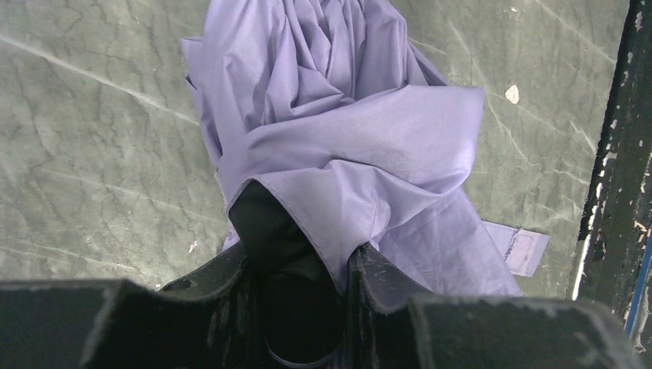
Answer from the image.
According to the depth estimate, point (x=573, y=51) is 19 centimeters from the camera.
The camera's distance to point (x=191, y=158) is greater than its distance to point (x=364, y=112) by 6 centimeters.
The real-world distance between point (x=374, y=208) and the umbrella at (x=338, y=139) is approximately 2 centimeters.
